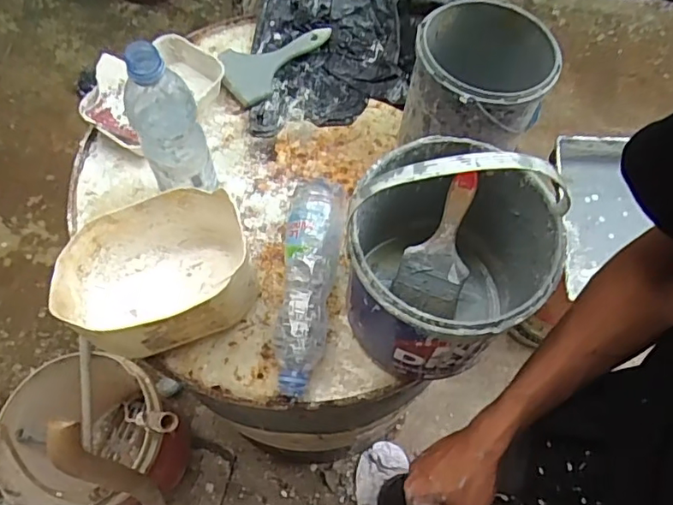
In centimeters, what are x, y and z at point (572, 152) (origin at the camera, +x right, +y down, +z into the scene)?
(53.0, -22.4, 123.3)

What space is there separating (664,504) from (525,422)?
0.380 ft

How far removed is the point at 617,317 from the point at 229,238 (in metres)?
0.424

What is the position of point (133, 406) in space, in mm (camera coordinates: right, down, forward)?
(-517, 393, 1396)

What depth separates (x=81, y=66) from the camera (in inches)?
77.92

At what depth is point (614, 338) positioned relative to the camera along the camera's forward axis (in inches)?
17.75

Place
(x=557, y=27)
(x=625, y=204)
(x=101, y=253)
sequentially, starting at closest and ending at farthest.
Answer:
1. (x=101, y=253)
2. (x=625, y=204)
3. (x=557, y=27)

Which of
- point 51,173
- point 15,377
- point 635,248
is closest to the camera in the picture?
point 635,248

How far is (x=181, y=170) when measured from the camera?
584 millimetres

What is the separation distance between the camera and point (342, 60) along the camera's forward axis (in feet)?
2.610

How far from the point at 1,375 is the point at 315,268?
1.362m

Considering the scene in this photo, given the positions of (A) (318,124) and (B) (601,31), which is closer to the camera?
(A) (318,124)

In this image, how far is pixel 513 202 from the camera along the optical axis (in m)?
0.532

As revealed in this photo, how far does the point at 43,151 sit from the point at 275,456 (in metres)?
1.280

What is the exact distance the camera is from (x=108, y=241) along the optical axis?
0.608 metres

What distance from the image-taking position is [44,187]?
1.802m

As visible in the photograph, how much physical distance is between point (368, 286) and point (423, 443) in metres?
1.149

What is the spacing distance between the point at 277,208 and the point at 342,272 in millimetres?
117

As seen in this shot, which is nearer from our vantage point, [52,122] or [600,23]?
[52,122]

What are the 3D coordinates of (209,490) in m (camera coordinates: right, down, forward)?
(-0.323, 0.604, 1.396)

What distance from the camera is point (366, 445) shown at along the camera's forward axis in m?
1.435

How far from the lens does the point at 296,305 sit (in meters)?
0.575

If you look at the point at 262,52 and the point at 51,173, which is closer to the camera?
the point at 262,52
